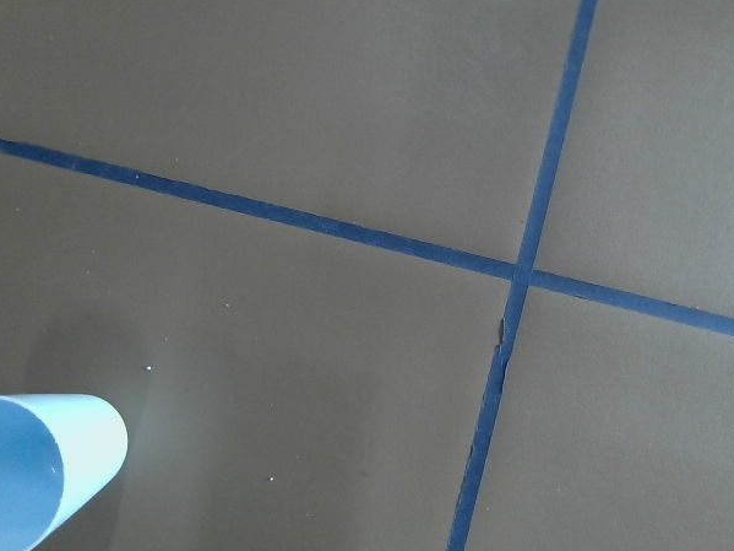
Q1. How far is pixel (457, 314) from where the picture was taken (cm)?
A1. 33.9

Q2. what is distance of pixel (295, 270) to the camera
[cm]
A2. 34.6

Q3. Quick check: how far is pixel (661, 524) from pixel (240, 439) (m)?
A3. 0.252

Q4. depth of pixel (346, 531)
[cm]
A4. 33.5

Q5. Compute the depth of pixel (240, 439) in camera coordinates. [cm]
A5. 34.2

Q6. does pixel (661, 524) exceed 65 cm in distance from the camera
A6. no

